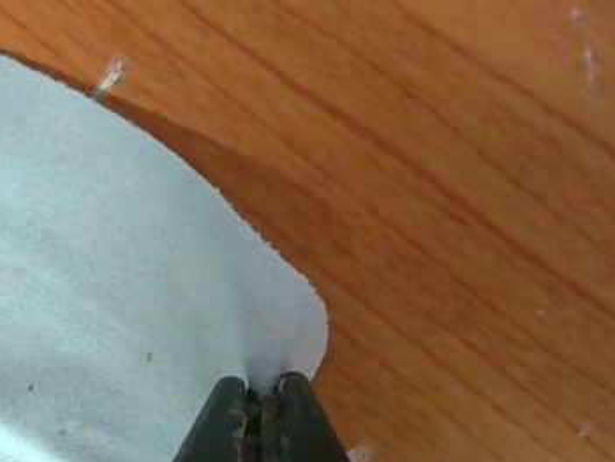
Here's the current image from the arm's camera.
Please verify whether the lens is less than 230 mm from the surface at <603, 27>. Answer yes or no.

Yes.

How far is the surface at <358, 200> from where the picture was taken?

Approx. 102 mm.

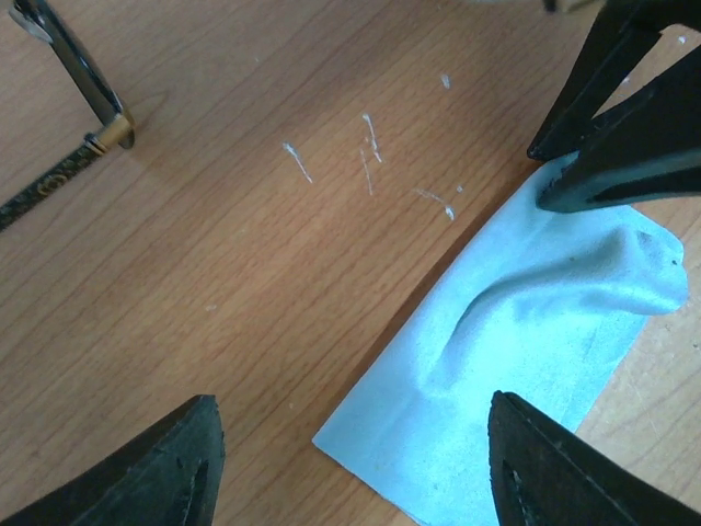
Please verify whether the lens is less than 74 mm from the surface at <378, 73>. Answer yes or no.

No.

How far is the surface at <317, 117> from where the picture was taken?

Approx. 165 mm.

